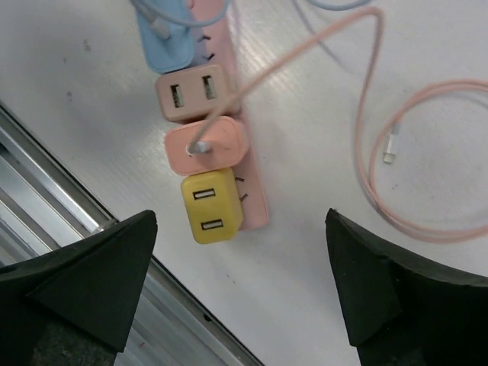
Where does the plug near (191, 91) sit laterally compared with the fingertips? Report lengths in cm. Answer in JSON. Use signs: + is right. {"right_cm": -2.7}
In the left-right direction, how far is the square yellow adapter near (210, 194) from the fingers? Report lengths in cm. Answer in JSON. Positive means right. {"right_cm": -1.7}
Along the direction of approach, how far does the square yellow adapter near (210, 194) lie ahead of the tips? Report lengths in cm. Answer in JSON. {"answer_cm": 2.0}
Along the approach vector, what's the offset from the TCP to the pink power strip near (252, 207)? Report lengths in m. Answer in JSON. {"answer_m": 0.040}
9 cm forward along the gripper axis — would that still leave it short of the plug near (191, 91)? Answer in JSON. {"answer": false}
